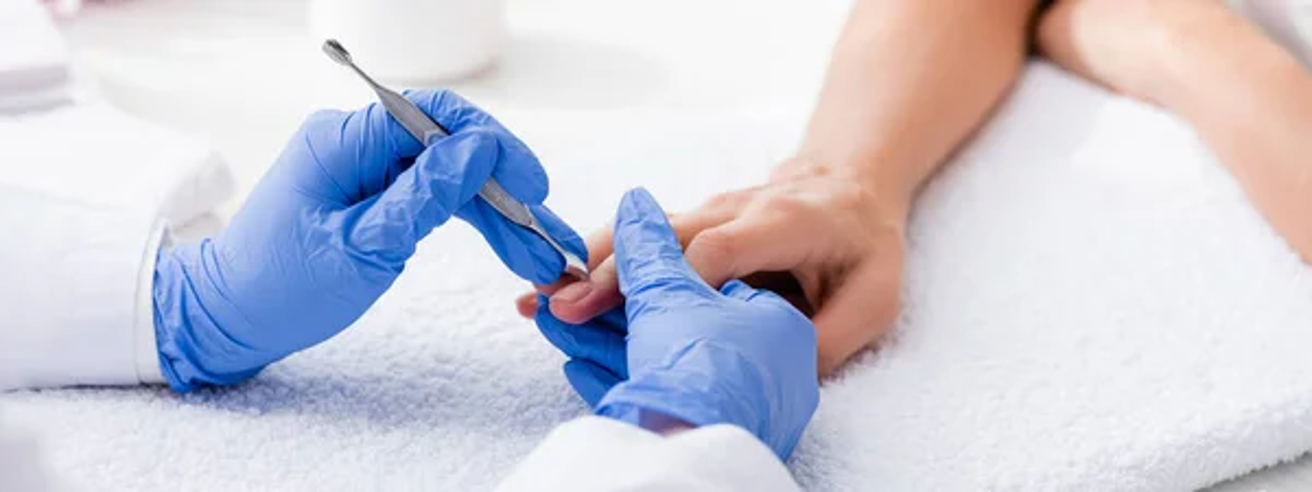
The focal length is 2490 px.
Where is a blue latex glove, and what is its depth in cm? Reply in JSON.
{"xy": [342, 237], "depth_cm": 95.4}
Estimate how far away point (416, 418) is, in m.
0.985
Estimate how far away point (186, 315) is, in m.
0.996
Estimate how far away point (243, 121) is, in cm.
127.6
